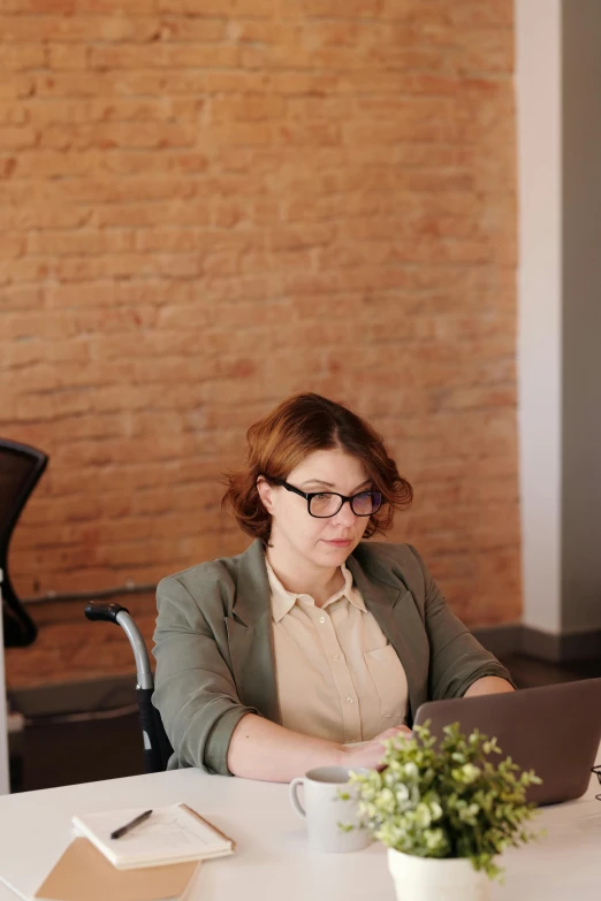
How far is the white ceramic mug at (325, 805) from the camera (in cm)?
201.4
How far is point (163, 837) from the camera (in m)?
2.051
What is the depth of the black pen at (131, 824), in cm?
207.5
